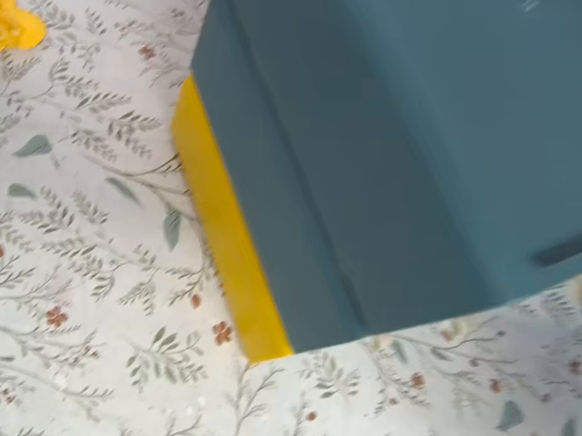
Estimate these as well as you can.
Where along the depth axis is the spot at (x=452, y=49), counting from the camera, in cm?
Approx. 18.6 cm.
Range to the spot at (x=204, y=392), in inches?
Approx. 12.0 in.
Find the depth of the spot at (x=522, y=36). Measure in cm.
Approx. 20.8 cm.
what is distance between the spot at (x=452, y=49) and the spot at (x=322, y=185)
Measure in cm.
Approx. 6.9 cm.
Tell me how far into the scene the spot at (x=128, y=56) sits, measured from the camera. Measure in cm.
Approx. 38.1 cm.
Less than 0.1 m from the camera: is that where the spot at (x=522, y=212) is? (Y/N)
N.
